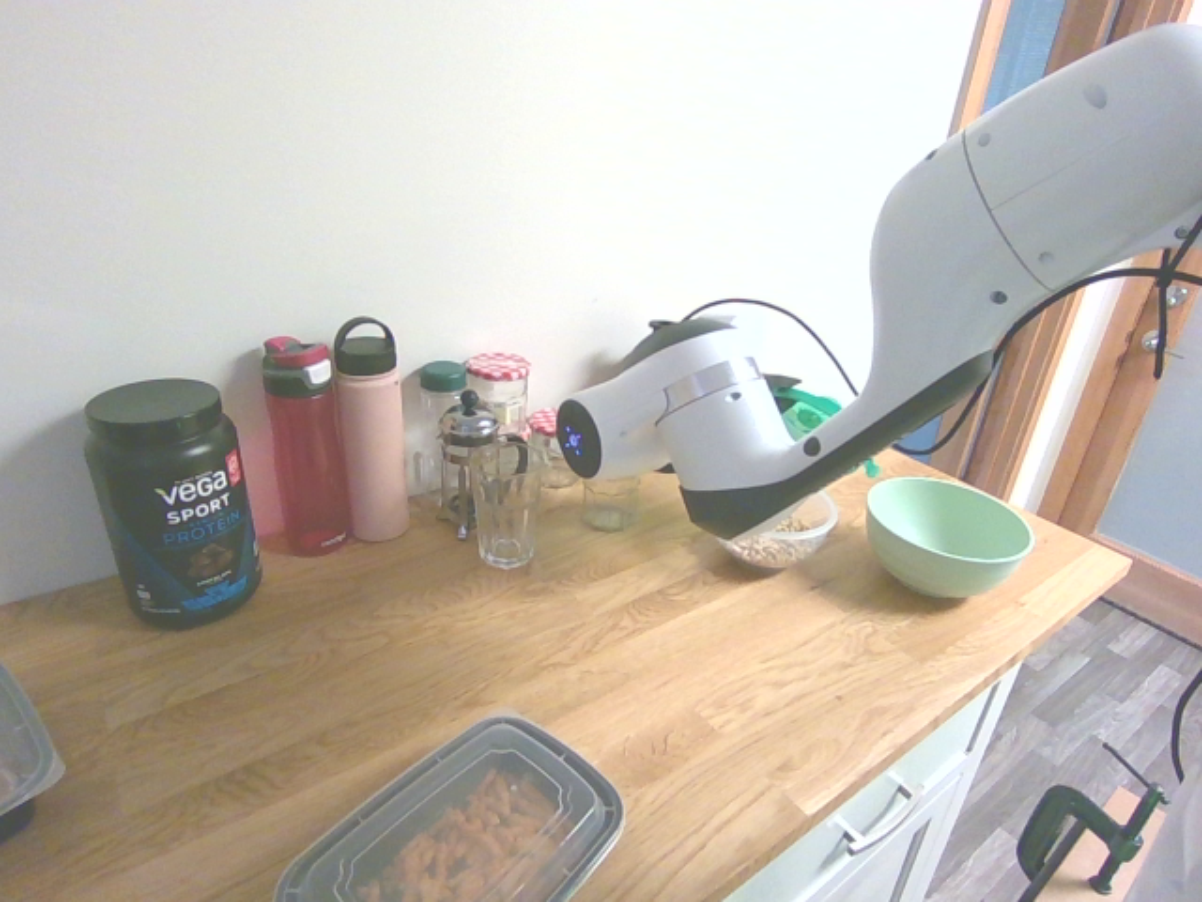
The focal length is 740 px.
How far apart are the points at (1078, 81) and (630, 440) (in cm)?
36.6
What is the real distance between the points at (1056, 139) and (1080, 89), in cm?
2.6
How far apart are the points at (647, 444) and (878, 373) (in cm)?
21.1
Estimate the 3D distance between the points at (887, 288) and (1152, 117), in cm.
14.4
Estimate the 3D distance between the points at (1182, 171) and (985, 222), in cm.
8.4
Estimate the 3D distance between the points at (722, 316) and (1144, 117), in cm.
39.3
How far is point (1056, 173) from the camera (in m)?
0.37
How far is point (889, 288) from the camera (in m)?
0.45
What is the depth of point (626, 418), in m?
0.59
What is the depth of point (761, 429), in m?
0.57
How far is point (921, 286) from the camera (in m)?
0.43
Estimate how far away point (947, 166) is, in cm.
41.0
